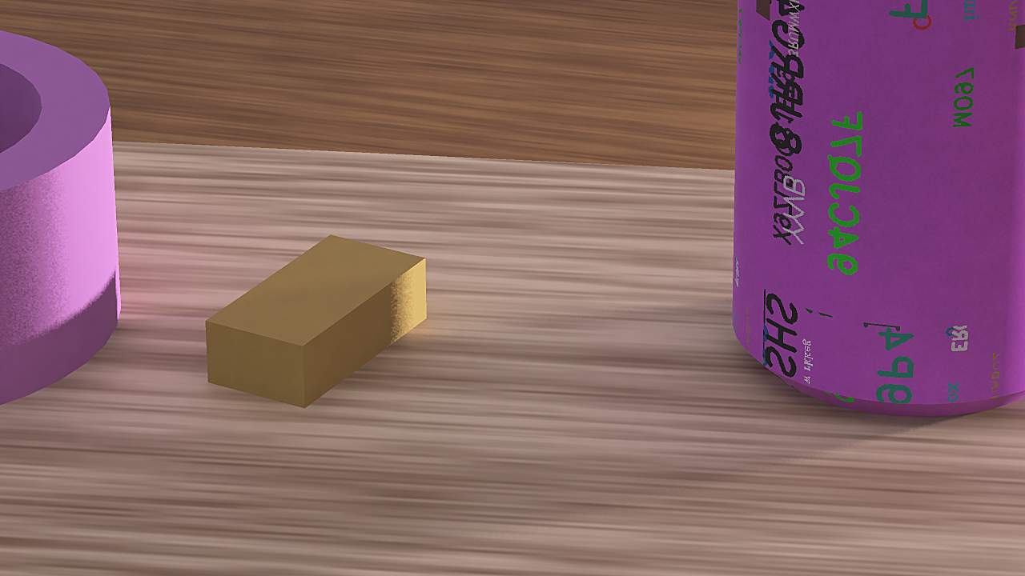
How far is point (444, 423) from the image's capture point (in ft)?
2.828

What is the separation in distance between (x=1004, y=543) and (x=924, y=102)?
0.089 meters

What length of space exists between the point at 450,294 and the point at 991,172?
0.139 metres

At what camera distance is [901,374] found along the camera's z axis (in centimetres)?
85.2

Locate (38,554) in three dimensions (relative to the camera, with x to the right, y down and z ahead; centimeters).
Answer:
(-9.2, 5.2, 81.4)

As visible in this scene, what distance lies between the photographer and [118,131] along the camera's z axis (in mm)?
1788

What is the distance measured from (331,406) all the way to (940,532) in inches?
5.25

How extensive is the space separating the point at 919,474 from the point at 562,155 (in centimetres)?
92.8

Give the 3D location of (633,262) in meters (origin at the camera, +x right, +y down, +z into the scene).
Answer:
(0.027, -0.006, 0.931)

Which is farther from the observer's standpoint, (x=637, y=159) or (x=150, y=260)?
(x=637, y=159)

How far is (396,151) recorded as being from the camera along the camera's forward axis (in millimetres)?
1767

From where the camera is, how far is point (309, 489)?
2.746 feet

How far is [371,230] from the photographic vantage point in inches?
37.28

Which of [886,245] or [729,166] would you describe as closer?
[886,245]

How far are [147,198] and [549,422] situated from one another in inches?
5.73

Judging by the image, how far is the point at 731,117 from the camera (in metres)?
1.797

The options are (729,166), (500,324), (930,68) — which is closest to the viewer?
(930,68)

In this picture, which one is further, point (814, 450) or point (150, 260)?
point (150, 260)

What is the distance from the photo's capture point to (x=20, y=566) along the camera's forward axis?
0.810 m

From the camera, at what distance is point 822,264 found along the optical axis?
84.9cm

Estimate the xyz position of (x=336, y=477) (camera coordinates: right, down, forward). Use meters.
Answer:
(-0.035, 0.038, 0.841)

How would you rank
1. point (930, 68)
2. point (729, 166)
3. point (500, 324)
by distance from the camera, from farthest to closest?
point (729, 166) > point (500, 324) > point (930, 68)

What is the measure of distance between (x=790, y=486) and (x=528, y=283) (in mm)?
107
